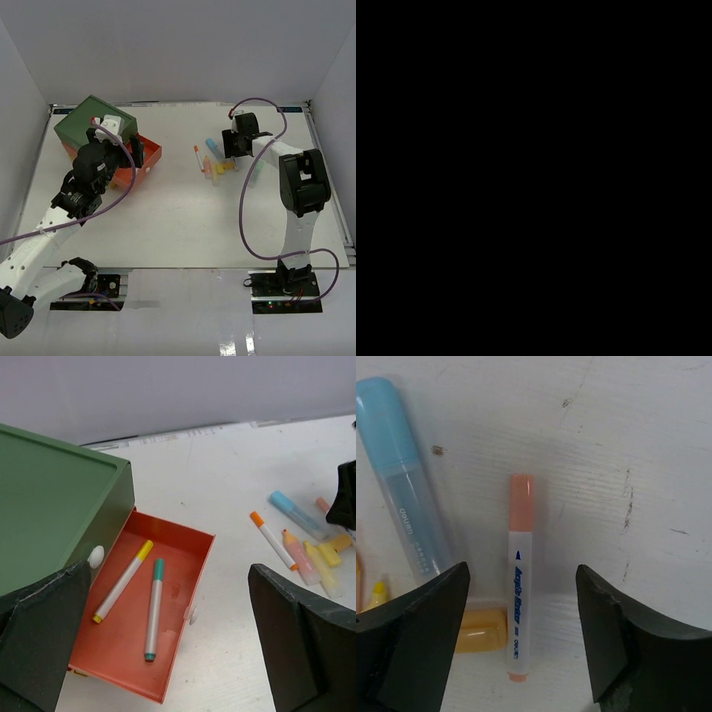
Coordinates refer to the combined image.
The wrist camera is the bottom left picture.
the green-capped pen near (153, 610) ↔ the orange-capped pen near (271, 539) distance: 0.253 metres
the spot at pixel (37, 671) range from camera: 0.098 metres
closer one (the green-capped pen near (153, 610), the orange-capped pen near (271, 539)): the green-capped pen
